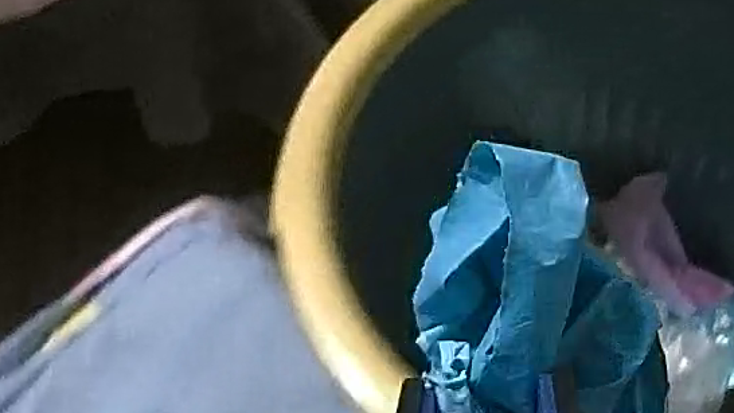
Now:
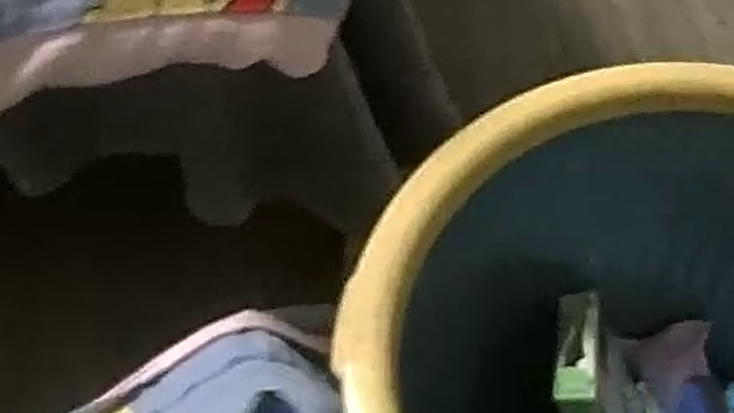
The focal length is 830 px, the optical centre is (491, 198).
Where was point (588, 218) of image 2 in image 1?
[523, 77]
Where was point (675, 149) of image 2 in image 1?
out of view
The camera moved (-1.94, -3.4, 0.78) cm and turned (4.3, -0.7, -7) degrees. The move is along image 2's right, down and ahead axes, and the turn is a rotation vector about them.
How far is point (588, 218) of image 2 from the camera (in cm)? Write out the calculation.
Match in image 1: (523, 77)
Lens distortion: small
Corrected for the turn = (523, 77) rotated by (-4.3, 0.7, 7) degrees = (543, 145)
Disparity in y = 145 - 218 = -73 px
Pixels from centre = 145 - 198 = -53 px
Depth = (focal length * move down - pixels from centre * move ahead) / disparity = (830 * (-3.4) - (-53) * 0.78) / (-73) = (-2822 - (-41.34)) / (-73) = -2780.66 / (-73) = 38.1 cm
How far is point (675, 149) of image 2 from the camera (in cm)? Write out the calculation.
Match in image 1: out of view, so can't triangulate
Estimated depth ~ 36.0 cm
